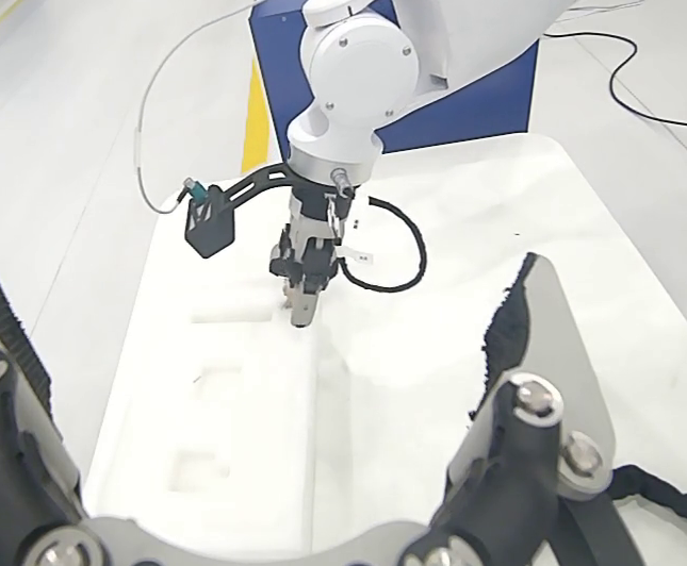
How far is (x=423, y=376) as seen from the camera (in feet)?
1.763

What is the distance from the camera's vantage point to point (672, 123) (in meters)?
1.742

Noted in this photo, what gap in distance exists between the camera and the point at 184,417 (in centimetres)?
49.2

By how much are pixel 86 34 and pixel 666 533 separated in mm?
3836

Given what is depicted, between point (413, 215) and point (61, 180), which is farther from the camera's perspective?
point (61, 180)

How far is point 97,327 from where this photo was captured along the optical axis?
4.653 feet

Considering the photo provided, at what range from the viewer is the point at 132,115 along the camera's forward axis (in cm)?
224.7

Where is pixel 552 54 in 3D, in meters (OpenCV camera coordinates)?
(0.860, -0.939, 2.142)

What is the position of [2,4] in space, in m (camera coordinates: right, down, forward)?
(-3.212, -2.641, 4.107)

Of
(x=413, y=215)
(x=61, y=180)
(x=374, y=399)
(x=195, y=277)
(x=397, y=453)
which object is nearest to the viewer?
(x=397, y=453)

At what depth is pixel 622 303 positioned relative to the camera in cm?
57.1

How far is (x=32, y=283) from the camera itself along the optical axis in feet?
5.138

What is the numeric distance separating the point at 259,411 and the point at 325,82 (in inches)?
11.96

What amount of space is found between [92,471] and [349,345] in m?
0.285

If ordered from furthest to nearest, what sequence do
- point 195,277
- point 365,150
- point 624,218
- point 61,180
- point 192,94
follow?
point 192,94 → point 61,180 → point 624,218 → point 195,277 → point 365,150

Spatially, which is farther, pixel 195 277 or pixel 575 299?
pixel 195 277

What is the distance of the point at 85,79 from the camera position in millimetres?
2618

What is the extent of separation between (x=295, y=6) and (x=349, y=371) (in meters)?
0.522

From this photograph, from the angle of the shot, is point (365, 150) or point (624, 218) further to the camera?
point (624, 218)

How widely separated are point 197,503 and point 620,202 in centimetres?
148.9

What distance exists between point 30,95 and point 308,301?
9.630ft

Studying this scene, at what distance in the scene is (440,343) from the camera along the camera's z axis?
563 millimetres

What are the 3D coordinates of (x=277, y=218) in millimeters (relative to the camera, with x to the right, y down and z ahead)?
(-94, -91, 722)
